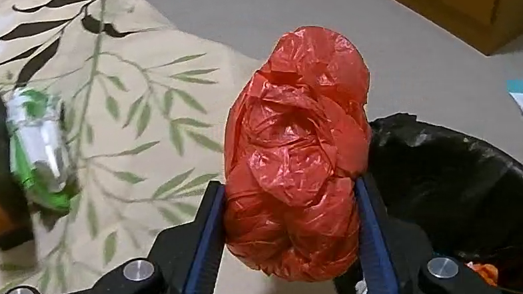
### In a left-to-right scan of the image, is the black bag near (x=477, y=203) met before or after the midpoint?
after

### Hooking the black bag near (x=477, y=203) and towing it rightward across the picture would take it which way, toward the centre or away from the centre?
away from the centre

